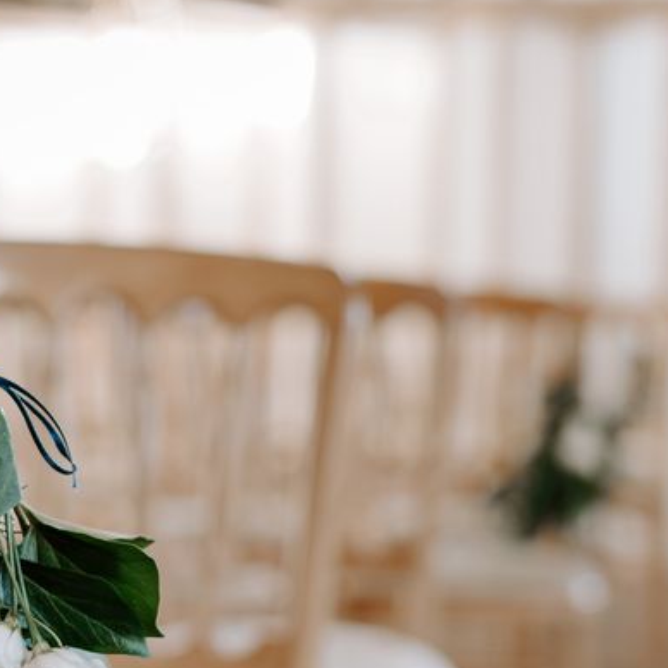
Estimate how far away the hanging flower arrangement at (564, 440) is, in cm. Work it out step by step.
Endpoints: (638, 358), (546, 534)
Real size: about 23.1 cm
Apparent size = sqrt((638 - 546)^2 + (534 - 358)^2) = 199 px
Focal length: about 3060 px
Depth = focal length * real size / apparent size = 3060 * 23.1 / 199 = 355.2 cm
